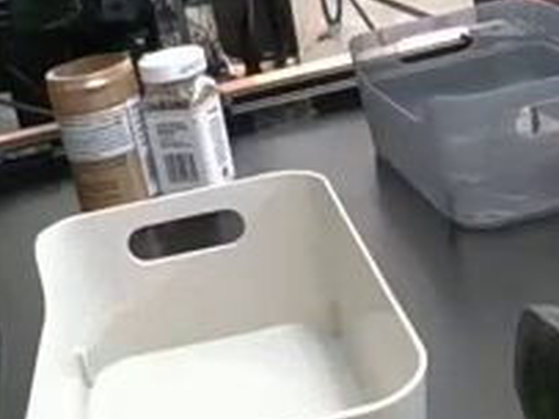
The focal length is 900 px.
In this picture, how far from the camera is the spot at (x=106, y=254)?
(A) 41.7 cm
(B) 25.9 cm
A
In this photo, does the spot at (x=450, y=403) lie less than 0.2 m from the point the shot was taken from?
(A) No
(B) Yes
A
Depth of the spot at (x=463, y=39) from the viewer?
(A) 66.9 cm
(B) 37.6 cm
A
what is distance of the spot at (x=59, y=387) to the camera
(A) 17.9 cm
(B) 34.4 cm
B
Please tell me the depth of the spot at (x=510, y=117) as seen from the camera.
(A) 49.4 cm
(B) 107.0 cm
A
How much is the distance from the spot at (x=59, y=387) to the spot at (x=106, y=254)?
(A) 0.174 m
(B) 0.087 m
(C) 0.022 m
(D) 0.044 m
B
